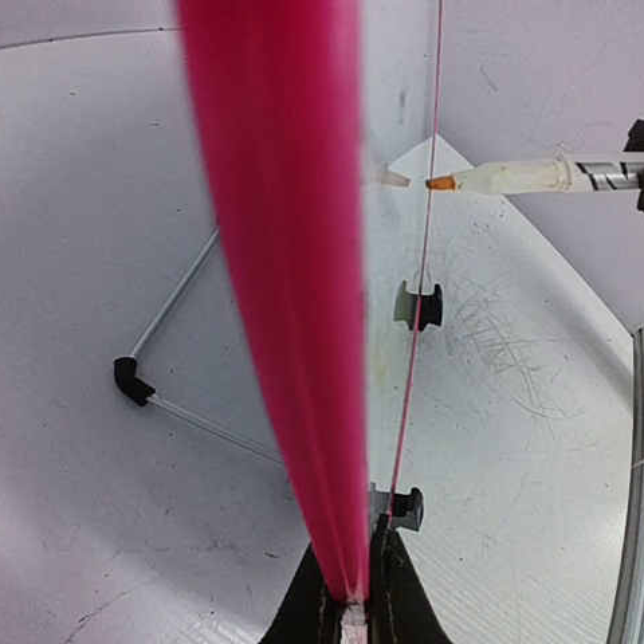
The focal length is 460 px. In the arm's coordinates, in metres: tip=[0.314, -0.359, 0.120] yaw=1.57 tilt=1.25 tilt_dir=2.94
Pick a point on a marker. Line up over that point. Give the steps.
Marker: at (592, 173)
Where the gripper would land: (220, 591)
Error right in the image ≈ 0.023 m
Error up in the image ≈ 0.069 m
Image right, in the arm's axes = (cos(yaw), sin(yaw)) = (cos(1.57), sin(1.57)) = (0.001, 1.000)
Image up, in the arm's axes = (-sin(yaw), cos(yaw)) = (-1.000, 0.001)
Move = error right * image right + error up * image up = 0.023 * (0.001, 1.000) + 0.069 * (-1.000, 0.001) = (-0.069, 0.023) m
New position = tip + move = (0.314, -0.359) + (-0.069, 0.023) = (0.245, -0.336) m
Distance to move = sqrt((-0.069)^2 + 0.023^2) = 0.073 m
Lined up before the move (within 0.02 m)? 0.073 >= 0.02, so no
